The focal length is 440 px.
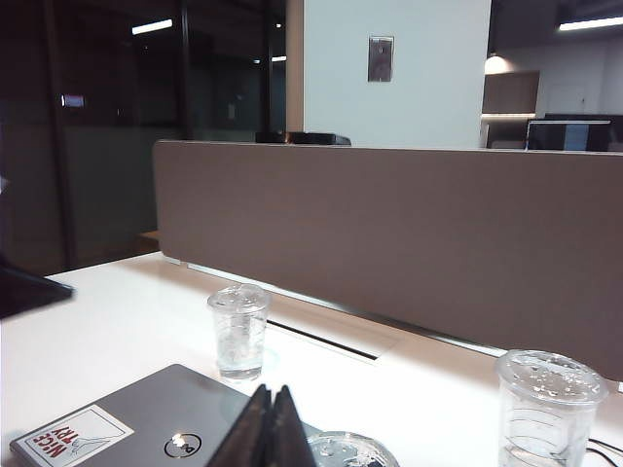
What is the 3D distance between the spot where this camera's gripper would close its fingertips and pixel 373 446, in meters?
0.306

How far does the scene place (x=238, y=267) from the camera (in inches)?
43.05

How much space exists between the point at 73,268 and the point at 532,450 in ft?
12.247

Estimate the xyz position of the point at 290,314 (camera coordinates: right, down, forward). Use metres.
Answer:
(-0.055, 0.172, 0.917)

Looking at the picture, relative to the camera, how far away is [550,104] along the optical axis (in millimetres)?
4381

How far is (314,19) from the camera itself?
2.298 meters

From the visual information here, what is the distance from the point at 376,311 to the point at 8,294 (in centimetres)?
62.8

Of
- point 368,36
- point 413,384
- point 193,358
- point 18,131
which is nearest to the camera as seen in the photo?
point 413,384

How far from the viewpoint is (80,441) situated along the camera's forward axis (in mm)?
503

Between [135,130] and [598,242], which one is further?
[135,130]

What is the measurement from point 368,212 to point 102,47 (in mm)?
3475

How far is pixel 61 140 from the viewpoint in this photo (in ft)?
10.763

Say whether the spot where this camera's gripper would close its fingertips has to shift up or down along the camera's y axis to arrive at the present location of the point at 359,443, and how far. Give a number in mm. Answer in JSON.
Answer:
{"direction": "down", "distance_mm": 137}

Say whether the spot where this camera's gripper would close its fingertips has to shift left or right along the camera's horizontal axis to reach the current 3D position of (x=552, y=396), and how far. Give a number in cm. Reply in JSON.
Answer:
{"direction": "right", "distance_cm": 21.2}

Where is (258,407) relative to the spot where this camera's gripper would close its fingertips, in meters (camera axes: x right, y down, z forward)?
(-0.003, -0.002, -0.008)

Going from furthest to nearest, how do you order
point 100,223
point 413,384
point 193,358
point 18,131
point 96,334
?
point 100,223
point 18,131
point 96,334
point 193,358
point 413,384

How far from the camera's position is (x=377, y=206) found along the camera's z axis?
0.820 metres

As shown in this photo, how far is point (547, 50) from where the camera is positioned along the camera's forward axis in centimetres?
432.8

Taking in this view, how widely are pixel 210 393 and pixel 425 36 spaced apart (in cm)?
228.1

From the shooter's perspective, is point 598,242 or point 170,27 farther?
point 170,27

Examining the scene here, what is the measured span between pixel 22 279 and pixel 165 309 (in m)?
0.568

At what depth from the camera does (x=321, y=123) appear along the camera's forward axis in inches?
94.71

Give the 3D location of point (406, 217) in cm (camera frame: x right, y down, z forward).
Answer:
(15.9, -2.6, 78.8)

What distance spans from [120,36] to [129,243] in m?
1.692

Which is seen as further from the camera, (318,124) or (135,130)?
(135,130)

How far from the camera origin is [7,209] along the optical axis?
10.103 feet

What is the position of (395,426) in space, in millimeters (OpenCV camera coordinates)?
(100, 249, 568)
